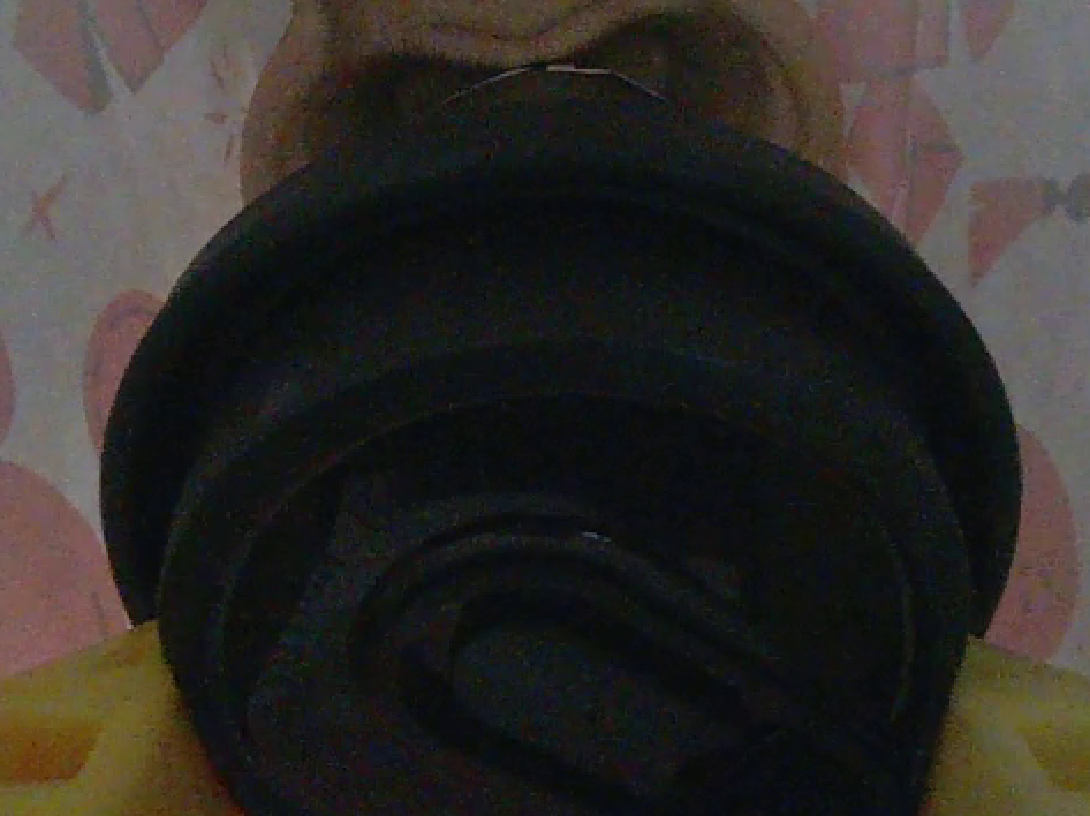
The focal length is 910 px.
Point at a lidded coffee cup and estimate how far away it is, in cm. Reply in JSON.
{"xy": [558, 485], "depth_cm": 6.9}
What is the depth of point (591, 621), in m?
0.071
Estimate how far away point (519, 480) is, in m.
0.068
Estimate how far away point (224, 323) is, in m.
0.076
